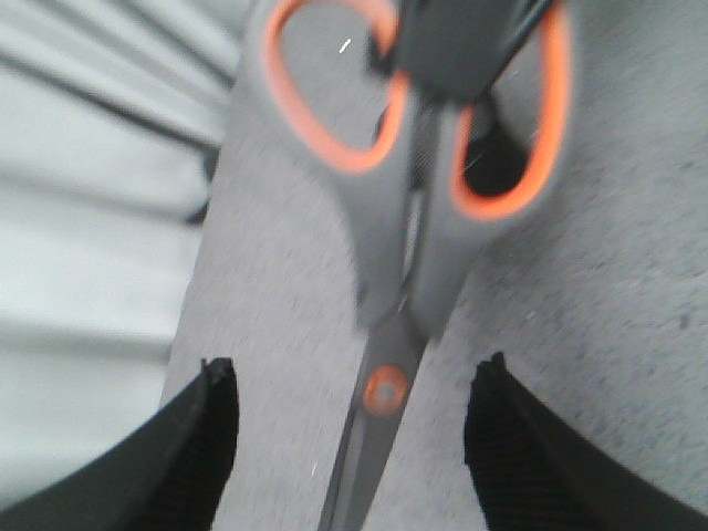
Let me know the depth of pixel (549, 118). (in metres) 0.145 m
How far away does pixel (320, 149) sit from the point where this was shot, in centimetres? 13.8 cm
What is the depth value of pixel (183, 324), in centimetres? 55.8 cm
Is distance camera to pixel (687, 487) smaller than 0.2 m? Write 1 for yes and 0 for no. 0
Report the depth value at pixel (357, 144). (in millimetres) 516 mm
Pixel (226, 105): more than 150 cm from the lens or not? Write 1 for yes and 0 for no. 0
